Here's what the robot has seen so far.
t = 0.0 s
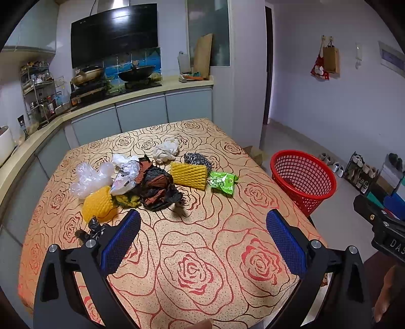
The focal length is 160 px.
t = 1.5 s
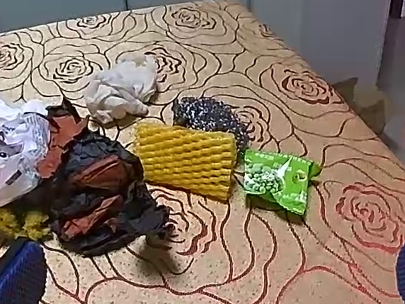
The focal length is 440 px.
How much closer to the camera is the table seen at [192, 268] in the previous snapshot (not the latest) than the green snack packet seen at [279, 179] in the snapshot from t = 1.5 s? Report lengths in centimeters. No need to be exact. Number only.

12

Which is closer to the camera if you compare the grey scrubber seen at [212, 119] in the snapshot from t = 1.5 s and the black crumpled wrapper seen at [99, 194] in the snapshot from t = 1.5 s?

black crumpled wrapper

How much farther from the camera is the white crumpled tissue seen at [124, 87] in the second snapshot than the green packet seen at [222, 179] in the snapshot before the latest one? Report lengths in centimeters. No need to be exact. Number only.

8

